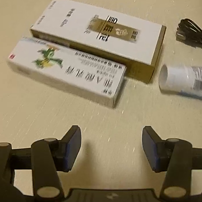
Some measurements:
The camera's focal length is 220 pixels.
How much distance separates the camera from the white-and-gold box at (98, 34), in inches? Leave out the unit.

9

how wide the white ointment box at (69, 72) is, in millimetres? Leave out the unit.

44

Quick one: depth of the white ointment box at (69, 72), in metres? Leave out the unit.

0.21

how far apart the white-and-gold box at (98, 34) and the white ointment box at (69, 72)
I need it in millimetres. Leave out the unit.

50

